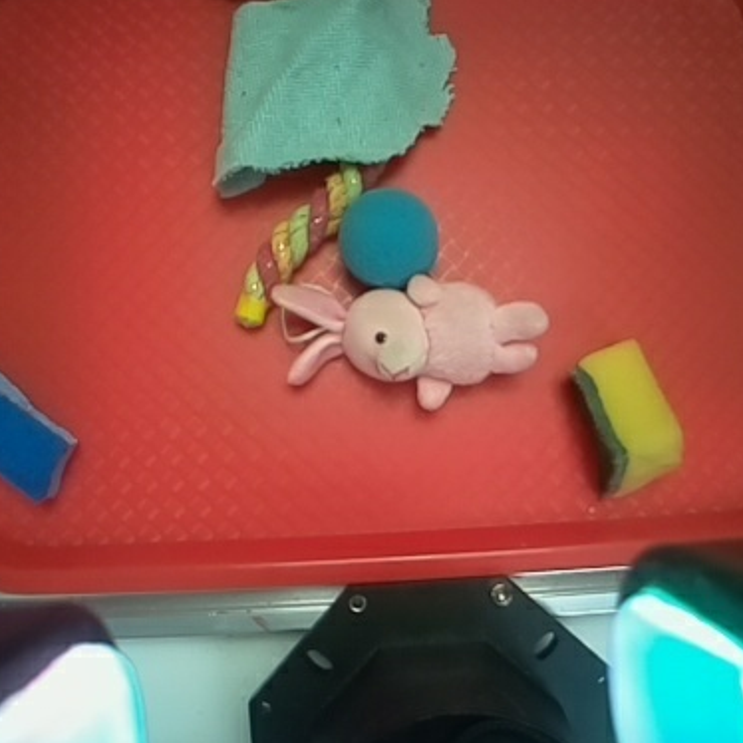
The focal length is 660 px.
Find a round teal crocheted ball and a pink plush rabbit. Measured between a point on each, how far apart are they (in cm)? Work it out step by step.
Round teal crocheted ball: at (390, 237), depth: about 27.8 cm
Pink plush rabbit: at (426, 338), depth: about 27.7 cm
Gap across the image: about 4.6 cm
Depth gap = 27.8 - 27.7 = 0.1 cm
Distance = sqrt(gap across the image^2 + depth gap^2) = sqrt(4.6^2 + 0.1^2) = 4.6 cm
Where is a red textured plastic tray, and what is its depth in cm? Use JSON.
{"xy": [614, 165], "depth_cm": 29.9}
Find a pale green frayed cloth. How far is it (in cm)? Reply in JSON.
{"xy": [326, 76], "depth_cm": 27.4}
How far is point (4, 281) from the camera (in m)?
0.287
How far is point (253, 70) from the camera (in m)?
0.279
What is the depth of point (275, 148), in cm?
27.0
